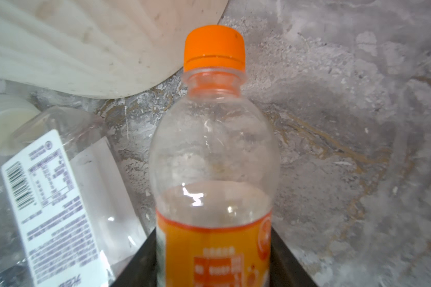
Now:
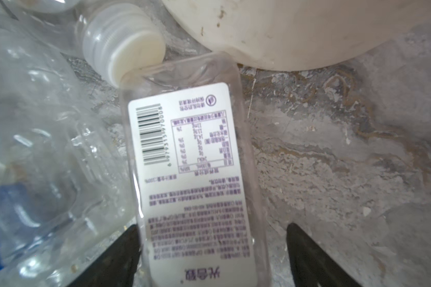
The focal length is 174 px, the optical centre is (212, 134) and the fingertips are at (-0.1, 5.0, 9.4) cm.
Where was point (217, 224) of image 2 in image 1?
[74, 239]
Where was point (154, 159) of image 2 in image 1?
[25, 203]
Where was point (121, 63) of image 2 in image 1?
out of view
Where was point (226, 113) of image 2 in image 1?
[60, 150]
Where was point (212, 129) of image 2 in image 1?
[54, 166]
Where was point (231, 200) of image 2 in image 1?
[79, 215]
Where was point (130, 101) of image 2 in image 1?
[2, 166]
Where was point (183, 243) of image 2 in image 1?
[54, 263]
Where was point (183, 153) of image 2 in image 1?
[41, 191]
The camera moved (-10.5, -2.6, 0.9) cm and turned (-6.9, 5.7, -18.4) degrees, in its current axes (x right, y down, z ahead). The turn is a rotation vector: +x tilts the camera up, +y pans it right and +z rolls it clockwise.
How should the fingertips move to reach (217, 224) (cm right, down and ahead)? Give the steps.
Same point in image 1: (74, 239)
Lens distortion: small
Corrected for the turn = (74, 239) rotated by (6.9, -5.7, 18.4) degrees = (27, 169)
Shift in x = 27 - 217 = -190 px
Pixels from centre = 27 - 212 = -185 px
Depth = (focal length · move right - pixels from centre · move ahead) / shift = (174 · (-10.5) - (-185) · 0.9) / (-190) = (-1827 - (-166.5)) / (-190) = -1660.5 / (-190) = 8.7 cm
Right of the camera ≈ 0.3 cm
Down from the camera ≈ 4.2 cm
From the fingertips = (right, down, depth) - fingertips = (0.3, 4.2, 8.7) - (-0.1, 5.0, 9.4) = (0.4, -0.8, -0.7) cm
If I closed now, would that point be between the fingertips? maybe
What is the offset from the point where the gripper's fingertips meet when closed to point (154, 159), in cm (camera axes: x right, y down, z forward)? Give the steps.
Same point in image 1: (25, 203)
Lens distortion: small
Corrected for the turn = (25, 203) rotated by (6.9, -5.7, 18.4) degrees = (-23, 116)
Shift in x = -23 - 154 = -177 px
Pixels from centre = -23 - 212 = -235 px
Depth = (focal length · move right - pixels from centre · move ahead) / shift = (174 · (-10.5) - (-235) · 0.9) / (-177) = (-1827 - (-211.5)) / (-177) = -1615.5 / (-177) = 9.1 cm
Right of the camera = (x - centre x) · depth / focal length = (154 - 212) · 9.1 / 174 = -3.0 cm
Down from the camera = (y - centre y) · depth / focal length = (159 - 134) · 9.1 / 174 = 1.3 cm
From the fingertips = (right, down, depth) - fingertips = (-3.0, 1.3, 9.1) - (-0.1, 5.0, 9.4) = (-2.9, -3.7, -0.3) cm
If I closed now, would that point be between the fingertips? no
